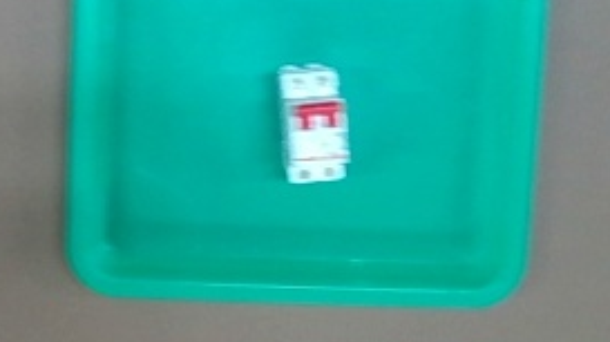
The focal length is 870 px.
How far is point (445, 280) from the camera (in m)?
0.64
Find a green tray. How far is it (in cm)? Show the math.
Pixel: (182, 206)
Edge pixels: (72, 111), (537, 129)
Apparent size = sqrt((537 - 72)^2 + (129 - 111)^2) = 465 px
Real size: about 33.0 cm
Distance = focal length * real size / apparent size = 870 * 33.0 / 465 = 61.7 cm
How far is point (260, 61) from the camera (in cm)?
63.7
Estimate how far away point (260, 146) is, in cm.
64.3
